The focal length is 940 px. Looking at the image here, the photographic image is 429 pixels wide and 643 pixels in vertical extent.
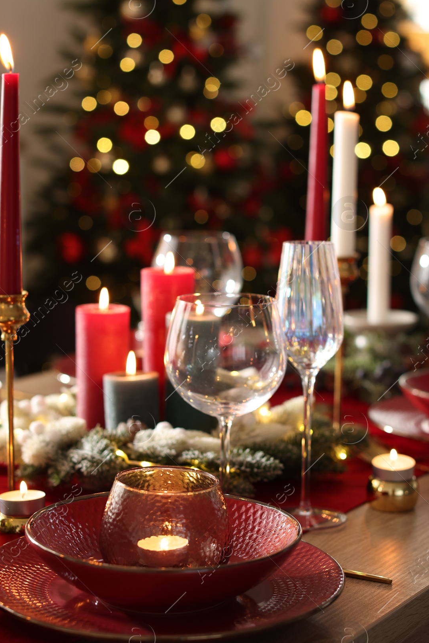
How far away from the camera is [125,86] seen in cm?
333

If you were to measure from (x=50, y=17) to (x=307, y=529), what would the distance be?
3304 millimetres

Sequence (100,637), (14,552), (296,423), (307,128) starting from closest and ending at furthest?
(100,637) < (14,552) < (296,423) < (307,128)

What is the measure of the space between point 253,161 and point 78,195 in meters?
0.67

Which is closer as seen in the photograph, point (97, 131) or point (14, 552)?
point (14, 552)

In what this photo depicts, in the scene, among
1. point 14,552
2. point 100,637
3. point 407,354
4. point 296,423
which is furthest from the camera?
point 407,354

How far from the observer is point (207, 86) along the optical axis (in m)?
3.36

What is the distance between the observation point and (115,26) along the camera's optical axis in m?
3.35

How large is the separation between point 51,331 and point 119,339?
540 mm

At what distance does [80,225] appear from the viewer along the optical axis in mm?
3435

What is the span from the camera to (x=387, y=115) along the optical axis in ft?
12.5

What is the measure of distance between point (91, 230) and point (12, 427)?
8.60 ft

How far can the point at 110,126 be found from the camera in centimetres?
330

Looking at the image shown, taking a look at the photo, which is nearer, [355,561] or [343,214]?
[355,561]

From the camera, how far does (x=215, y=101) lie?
133 inches

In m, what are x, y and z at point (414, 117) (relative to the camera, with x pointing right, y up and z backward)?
(0.82, 0.83, -3.81)

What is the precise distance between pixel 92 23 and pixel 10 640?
11.2 feet

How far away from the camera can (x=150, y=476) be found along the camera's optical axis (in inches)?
25.9

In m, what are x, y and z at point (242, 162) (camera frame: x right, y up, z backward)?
(0.11, 0.61, -3.57)

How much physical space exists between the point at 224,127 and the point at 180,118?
0.17m

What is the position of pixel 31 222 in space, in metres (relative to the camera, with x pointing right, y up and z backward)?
(-0.68, 0.37, -3.50)

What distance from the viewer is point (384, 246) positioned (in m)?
1.36

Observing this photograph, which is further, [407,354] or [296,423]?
[407,354]
